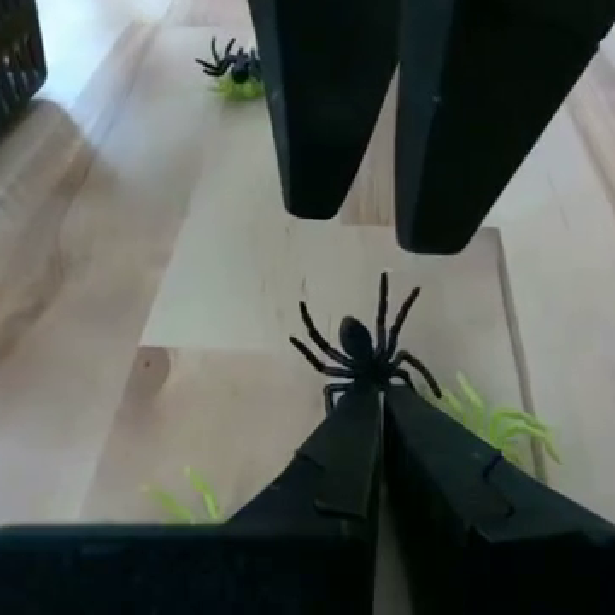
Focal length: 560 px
Input: pointing at the small black plastic spider at (241,62): required horizontal and vertical move
Output: 43 millimeters to the left and 72 millimeters up.
Input: In gripper-forward terms, how far away is the small black plastic spider at (241,62) from the tips?
Output: 122 millimeters.
